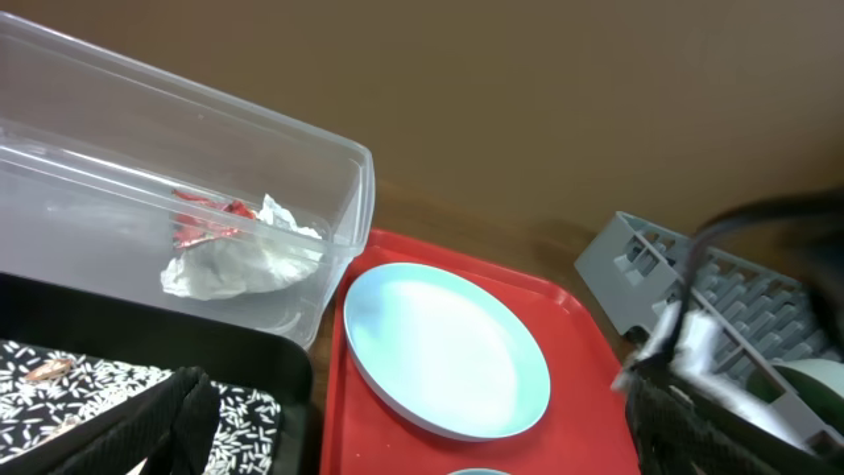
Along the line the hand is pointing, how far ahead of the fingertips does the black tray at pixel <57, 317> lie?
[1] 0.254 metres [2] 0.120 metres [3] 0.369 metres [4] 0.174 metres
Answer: [2] 0.120 metres
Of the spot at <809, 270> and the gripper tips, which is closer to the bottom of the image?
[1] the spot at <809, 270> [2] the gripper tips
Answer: [2] the gripper tips
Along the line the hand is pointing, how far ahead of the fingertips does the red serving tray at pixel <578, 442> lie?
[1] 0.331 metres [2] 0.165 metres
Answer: [2] 0.165 metres
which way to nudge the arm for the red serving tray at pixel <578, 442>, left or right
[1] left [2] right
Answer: [2] right
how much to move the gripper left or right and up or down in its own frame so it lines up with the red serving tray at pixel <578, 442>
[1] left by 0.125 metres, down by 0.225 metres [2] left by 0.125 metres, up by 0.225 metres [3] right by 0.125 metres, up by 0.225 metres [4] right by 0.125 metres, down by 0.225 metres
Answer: [4] right by 0.125 metres, down by 0.225 metres
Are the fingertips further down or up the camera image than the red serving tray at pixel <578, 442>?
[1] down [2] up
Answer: [2] up
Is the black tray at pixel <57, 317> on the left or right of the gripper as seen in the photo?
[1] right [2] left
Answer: [2] left
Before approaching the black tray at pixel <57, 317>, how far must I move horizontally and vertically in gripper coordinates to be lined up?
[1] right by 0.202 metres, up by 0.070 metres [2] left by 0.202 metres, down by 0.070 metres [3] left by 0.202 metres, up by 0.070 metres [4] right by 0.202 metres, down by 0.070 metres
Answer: [2] left by 0.202 metres, down by 0.070 metres
